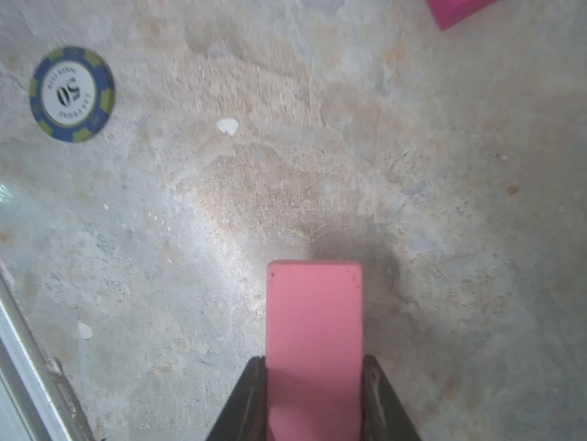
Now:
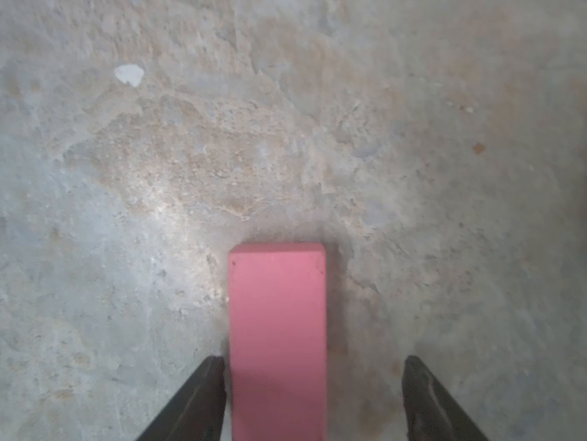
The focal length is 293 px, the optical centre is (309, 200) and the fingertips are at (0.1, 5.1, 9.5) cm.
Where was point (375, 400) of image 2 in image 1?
[415, 401]
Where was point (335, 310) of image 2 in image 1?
[382, 321]
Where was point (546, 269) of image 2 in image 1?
[575, 298]
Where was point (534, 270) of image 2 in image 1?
[563, 298]
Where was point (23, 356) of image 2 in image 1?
[137, 337]
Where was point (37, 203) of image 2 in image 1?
[155, 220]
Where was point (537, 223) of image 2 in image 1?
[567, 258]
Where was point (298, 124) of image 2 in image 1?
[356, 166]
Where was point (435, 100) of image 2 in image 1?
[473, 149]
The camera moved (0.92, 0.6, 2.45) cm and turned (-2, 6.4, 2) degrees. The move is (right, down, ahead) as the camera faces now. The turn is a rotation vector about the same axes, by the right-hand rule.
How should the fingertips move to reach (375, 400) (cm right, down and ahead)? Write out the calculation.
Same point in image 1: (415, 401)
Lens distortion: small, but non-square pixels can throw off triangulation
Depth ≈ 10.2 cm
Right of the camera ≈ 2.3 cm
Down from the camera ≈ 6.5 cm
From the fingertips = (right, down, depth) - fingertips = (2.3, 6.5, 10.2) - (0.1, 5.1, 9.5) = (2.2, 1.4, 0.7) cm
Between the fingers? maybe
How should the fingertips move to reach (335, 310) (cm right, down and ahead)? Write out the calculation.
Same point in image 1: (382, 321)
Lens distortion: small
Without the rotation = (382, 321) rotated by (2, -6.4, -2) degrees = (351, 305)
Disparity in x = 351 - 335 = 16 px
Pixels from centre = 351 - 309 = 42 px
Depth = (focal length * move right - pixels from centre * move ahead) / disparity = (293 * 0.92 - 42 * 2.45) / 16 = (269.56 - 102.9) / 16 = 166.66 / 16 = 10.4 cm
Right of the camera ≈ 0.9 cm
Down from the camera ≈ 3.6 cm
From the fingertips = (right, down, depth) - fingertips = (0.9, 3.6, 10.4) - (0.1, 5.1, 9.5) = (0.8, -1.5, 0.9) cm
Between the fingers? maybe
